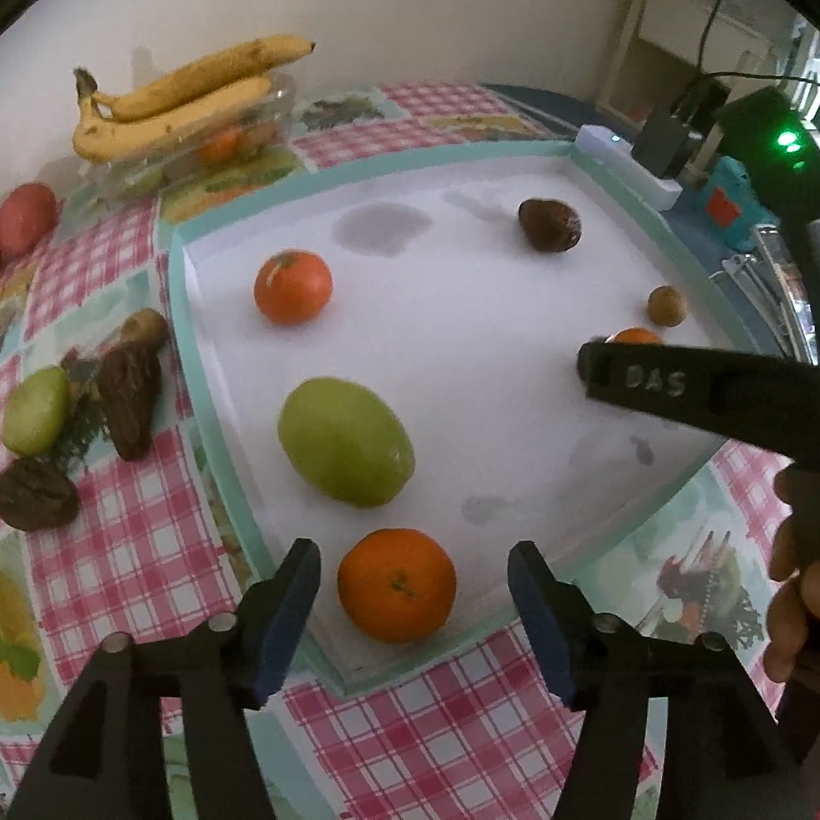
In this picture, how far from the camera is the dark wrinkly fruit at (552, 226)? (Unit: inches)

About 7.1 inches.

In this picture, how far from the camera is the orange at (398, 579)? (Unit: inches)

About 4.4 inches.

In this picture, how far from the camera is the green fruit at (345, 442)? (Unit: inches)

About 4.7 inches.

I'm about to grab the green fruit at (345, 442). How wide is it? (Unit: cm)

About 4.9 centimeters.

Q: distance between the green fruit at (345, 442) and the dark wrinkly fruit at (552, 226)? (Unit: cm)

About 16.7 centimeters.

